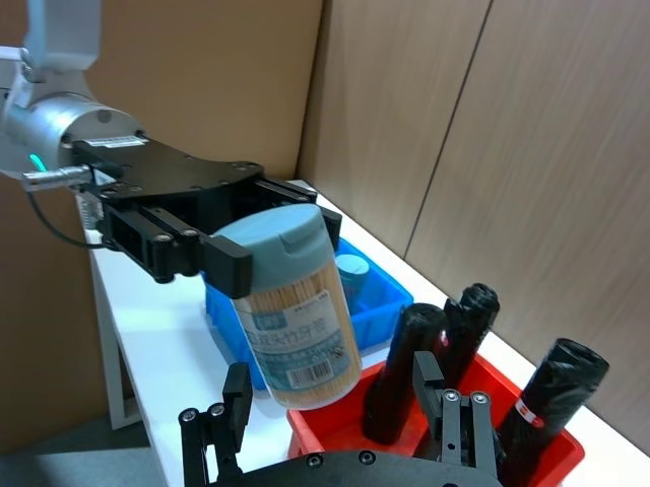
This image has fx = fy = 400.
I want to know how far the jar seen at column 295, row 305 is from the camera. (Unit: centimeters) 15.8 cm
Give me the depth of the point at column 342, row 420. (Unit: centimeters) 41.7 cm
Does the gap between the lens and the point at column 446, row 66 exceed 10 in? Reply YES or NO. YES
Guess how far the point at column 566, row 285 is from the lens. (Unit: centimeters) 52.6 cm
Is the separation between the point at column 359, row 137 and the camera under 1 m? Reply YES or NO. YES
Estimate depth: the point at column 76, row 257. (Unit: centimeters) 76.0 cm
